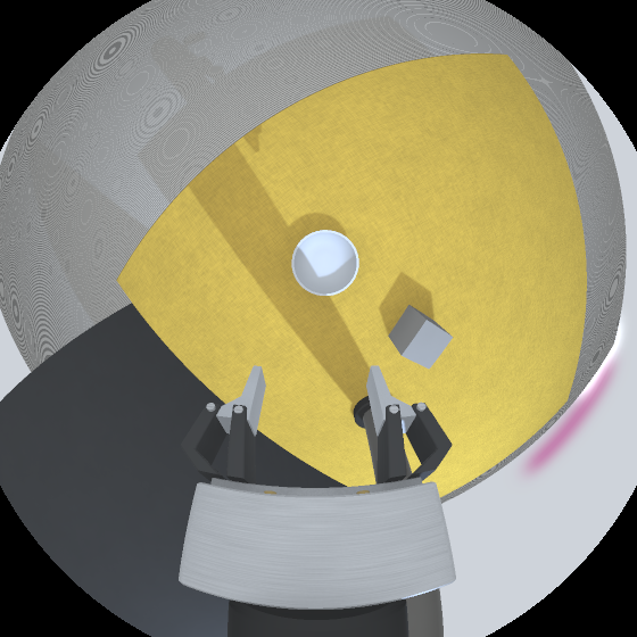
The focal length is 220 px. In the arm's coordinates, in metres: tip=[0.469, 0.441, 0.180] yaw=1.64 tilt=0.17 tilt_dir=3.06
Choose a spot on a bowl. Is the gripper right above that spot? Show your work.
Bowl: pixel (325, 263)
Spot straight below the gripper: (312, 292)
Error right in the image: about 0.019 m
Error up in the image: about 0.037 m
Image right, in the arm's axes = (cos(yaw), sin(yaw)) = (cos(1.64), sin(1.64)) = (-0.069, 0.998)
Image up, in the arm's axes = (-sin(yaw), cos(yaw)) = (-0.998, -0.069)
Move = error right * image right + error up * image up = 0.019 * (-0.069, 0.998) + 0.037 * (-0.998, -0.069) = (-0.038, 0.016) m
New position = tip + move = (0.469, 0.441) + (-0.038, 0.016) = (0.431, 0.457) m
Length of the move = sqrt((-0.038)^2 + 0.016^2) = 0.041 m
Lined up (within 0.02 m)? 0.041 >= 0.02, so no
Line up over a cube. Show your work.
Cube: pixel (419, 337)
Spot straight below the gripper: (312, 292)
Error right in the image: about 0.147 m
Error up in the image: about -0.051 m
Image right, in the arm's axes = (cos(yaw), sin(yaw)) = (cos(1.64), sin(1.64)) = (-0.069, 0.998)
Image up, in the arm's axes = (-sin(yaw), cos(yaw)) = (-0.998, -0.069)
Move = error right * image right + error up * image up = 0.147 * (-0.069, 0.998) + (-0.051) * (-0.998, -0.069) = (0.041, 0.150) m
New position = tip + move = (0.469, 0.441) + (0.041, 0.150) = (0.510, 0.591) m
Length of the move = sqrt(0.041^2 + 0.150^2) = 0.156 m
Lined up to begin with (within 0.02 m)? 0.156 >= 0.02, so no
